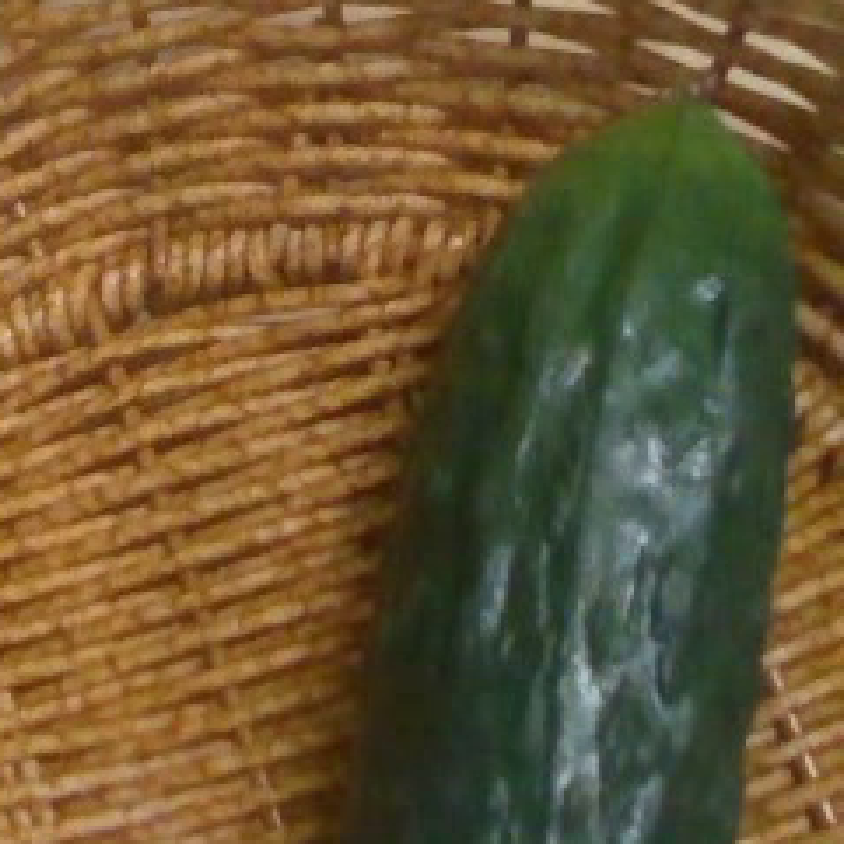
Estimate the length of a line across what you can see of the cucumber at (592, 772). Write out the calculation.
Real size ~ 3.9 cm
Opposite edges: (362, 744), (741, 790)
Apparent size = sqrt((741 - 362)**2 + (790 - 744)**2) = 382 px
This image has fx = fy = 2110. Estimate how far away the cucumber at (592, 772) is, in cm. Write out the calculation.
Depth = focal length * real size / apparent size = 2110 * 3.9 / 382 = 21.5 cm
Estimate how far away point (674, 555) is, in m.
0.210
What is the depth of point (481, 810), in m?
0.210
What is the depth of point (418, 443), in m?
0.234
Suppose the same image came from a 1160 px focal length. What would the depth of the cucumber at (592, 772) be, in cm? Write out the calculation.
Depth = focal length * real size / apparent size = 1160 * 3.9 / 382 = 11.8 cm
